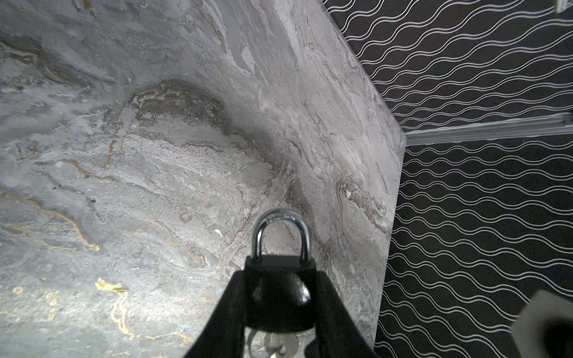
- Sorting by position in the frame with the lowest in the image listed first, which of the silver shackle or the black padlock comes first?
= the black padlock
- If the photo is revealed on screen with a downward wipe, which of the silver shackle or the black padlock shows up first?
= the silver shackle
